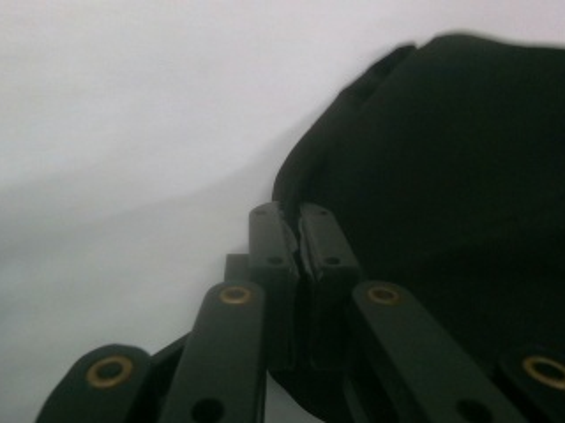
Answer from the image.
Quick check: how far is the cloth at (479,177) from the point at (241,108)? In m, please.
0.099 meters
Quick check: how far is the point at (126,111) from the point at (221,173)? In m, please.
0.039 meters
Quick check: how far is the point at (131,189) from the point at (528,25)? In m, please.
0.203 meters
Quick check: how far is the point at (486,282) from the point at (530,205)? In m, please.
0.049 meters
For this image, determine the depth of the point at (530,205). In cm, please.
15.9 centimeters
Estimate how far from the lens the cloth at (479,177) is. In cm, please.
16.0 centimeters
